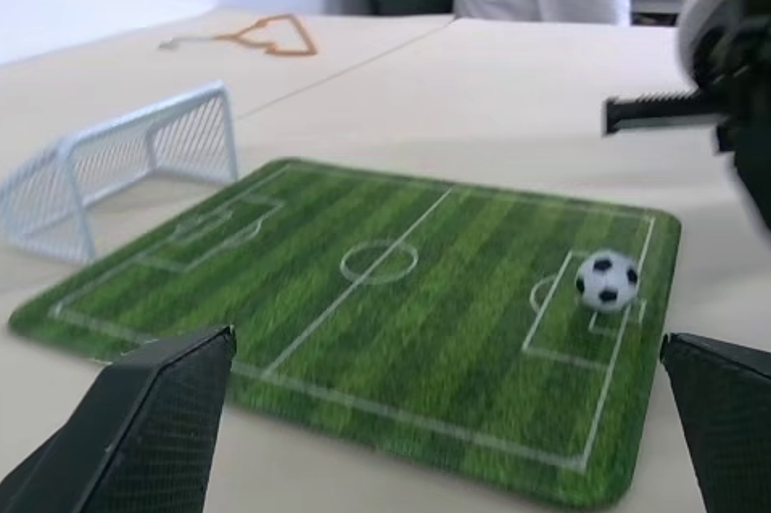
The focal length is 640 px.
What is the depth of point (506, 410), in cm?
19.0
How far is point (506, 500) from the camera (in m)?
0.164
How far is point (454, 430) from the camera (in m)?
0.185
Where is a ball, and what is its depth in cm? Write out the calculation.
Location: (609, 277)
Endpoints: (579, 272), (637, 292)
Size in pixels = sqrt((637 - 579)^2 + (292 - 272)^2) = 61 px
Physical size ≈ 2.2 cm
Depth = focal length * physical size / size in pixels = 640 * 2.2 / 61 = 23.1 cm
